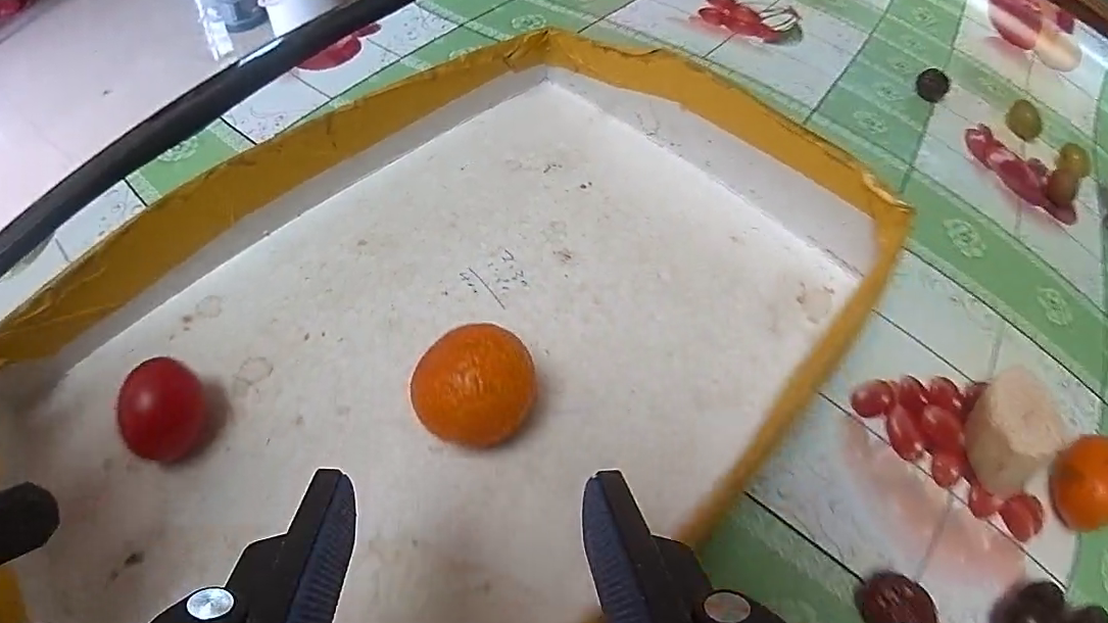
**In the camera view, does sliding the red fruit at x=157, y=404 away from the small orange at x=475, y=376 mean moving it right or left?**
left

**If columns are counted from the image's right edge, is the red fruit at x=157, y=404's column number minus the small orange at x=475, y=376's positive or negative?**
positive

